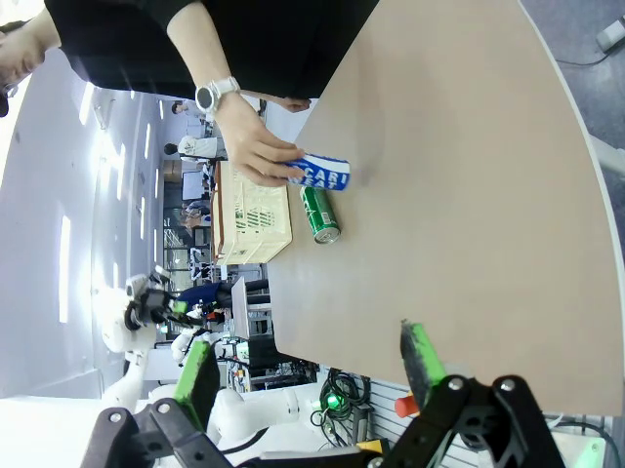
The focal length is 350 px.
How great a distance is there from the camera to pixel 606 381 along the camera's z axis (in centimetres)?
20.5

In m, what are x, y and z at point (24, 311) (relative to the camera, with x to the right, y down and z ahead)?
(-2.393, 0.567, 2.171)

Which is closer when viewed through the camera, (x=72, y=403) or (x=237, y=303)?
(x=72, y=403)

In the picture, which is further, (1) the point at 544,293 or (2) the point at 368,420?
(2) the point at 368,420

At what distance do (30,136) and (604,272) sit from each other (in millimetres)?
3737

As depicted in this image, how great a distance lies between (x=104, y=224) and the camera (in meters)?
4.391

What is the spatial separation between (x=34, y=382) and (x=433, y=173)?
10.407 ft

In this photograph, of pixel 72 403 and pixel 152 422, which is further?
pixel 72 403

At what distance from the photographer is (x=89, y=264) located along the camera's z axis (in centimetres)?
388.3

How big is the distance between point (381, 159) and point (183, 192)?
5.079m

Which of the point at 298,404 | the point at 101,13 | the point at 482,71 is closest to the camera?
the point at 482,71

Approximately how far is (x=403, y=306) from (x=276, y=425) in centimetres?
74.1

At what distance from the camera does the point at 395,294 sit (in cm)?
51.3

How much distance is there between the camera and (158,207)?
16.789ft

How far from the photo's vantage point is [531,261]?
0.957ft

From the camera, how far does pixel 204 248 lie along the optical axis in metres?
5.186

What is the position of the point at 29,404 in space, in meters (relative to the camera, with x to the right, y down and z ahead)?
(-1.765, 0.996, 1.499)

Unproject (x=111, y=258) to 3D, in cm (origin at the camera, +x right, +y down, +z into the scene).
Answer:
(-294.4, 23.5, 452.3)

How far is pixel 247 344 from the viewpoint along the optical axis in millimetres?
3069

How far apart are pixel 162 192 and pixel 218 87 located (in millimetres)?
5065

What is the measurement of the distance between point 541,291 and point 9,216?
3225 mm

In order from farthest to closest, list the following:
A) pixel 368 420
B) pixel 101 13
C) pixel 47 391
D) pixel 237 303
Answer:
1. pixel 237 303
2. pixel 47 391
3. pixel 368 420
4. pixel 101 13

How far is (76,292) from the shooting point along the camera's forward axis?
11.007 feet
